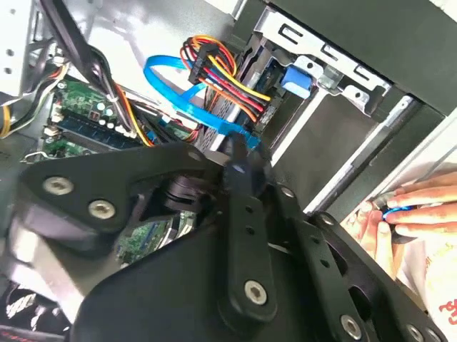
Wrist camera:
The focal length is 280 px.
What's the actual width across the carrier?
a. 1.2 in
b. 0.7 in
b. 0.7 in

